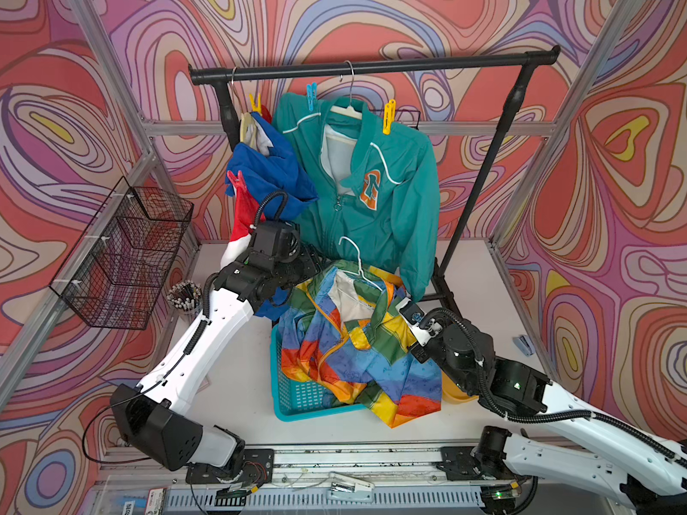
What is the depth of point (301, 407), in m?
0.842
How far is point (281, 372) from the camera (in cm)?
82.5
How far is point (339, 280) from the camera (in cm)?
76.7
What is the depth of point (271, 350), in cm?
83.5
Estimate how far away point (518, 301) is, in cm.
111.3
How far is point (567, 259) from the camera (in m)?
0.889
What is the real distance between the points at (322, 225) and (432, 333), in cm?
40.0
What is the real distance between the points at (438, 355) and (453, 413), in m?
0.363
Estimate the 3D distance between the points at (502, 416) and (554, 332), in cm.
63.2
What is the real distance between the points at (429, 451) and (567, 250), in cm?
66.3
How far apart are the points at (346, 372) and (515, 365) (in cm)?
34.3
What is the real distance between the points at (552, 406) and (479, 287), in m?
0.663
